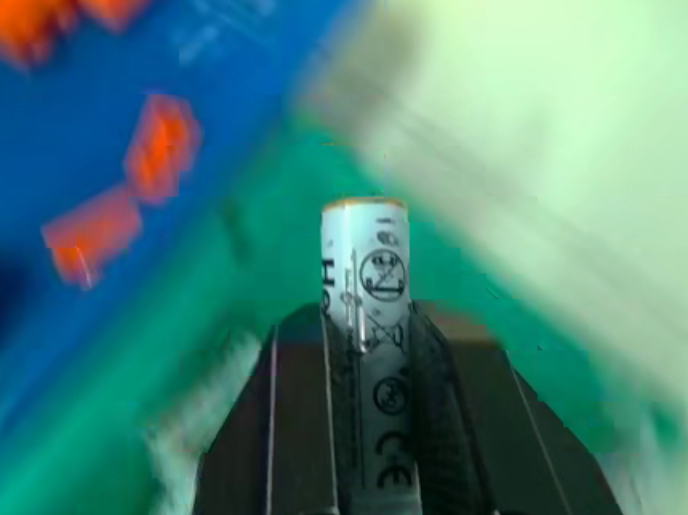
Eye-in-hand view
1. Estimate how far from the lens point 74,447 is. In centimeters, please. Round it. Don't use digits.
Thirteen centimetres
2. Distance of point 354,319 from camera < 19 centimetres?
Yes
3. Please compute the straight-line distance between point 424,63 and point 180,299. In centimeters, please. Round it. Don't use digits.
Sixteen centimetres
4. Depth comparison between point 180,299 and point 165,474: which is farther?
Point 165,474
5. how far between point 90,251 and point 165,474
In centimeters, please. Round it. Don't use digits.
Seven centimetres
